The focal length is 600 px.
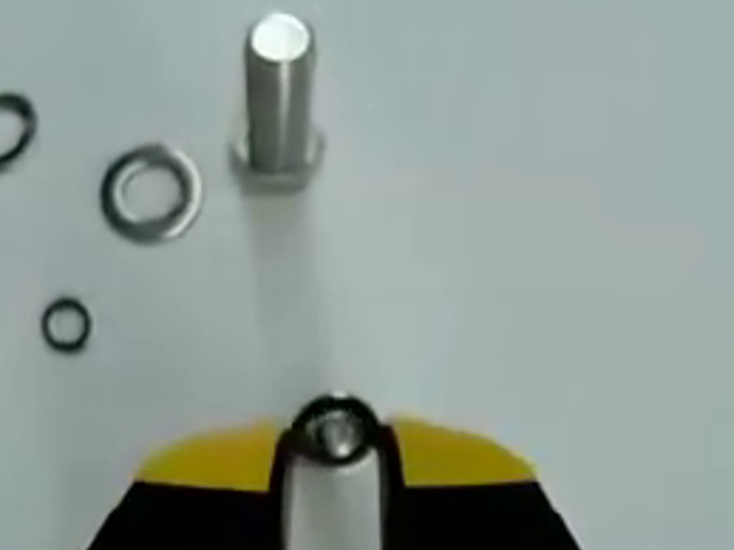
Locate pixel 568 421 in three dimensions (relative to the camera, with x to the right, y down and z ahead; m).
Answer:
(0.069, 0.052, 0.196)

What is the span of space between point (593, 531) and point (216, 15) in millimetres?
245

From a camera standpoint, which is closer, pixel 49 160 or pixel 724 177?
pixel 49 160

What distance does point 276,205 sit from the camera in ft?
0.67

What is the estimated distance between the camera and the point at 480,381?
196 mm

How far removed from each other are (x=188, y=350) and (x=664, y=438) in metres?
0.17

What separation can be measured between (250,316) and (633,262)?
0.14m

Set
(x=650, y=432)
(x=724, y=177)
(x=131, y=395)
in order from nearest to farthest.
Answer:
(x=131, y=395) → (x=650, y=432) → (x=724, y=177)

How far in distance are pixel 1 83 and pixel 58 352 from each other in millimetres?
115

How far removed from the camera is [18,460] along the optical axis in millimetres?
164

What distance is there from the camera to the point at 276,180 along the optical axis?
200mm

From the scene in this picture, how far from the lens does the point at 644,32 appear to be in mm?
259

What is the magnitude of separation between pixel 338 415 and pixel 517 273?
0.10 metres

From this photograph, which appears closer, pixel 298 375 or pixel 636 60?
pixel 298 375

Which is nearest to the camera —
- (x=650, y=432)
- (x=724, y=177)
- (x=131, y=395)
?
(x=131, y=395)

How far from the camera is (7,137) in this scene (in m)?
0.20

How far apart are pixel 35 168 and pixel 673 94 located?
0.28 meters

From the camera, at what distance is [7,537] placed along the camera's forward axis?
15.6cm

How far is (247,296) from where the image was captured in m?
0.19

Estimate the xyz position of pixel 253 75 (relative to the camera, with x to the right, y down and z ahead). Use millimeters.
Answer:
(-31, -54, 155)

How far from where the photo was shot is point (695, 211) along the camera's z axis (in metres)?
0.23

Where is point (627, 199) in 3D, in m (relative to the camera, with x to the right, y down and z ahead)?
(0.106, -0.027, 0.226)

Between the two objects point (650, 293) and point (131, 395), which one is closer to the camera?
point (131, 395)
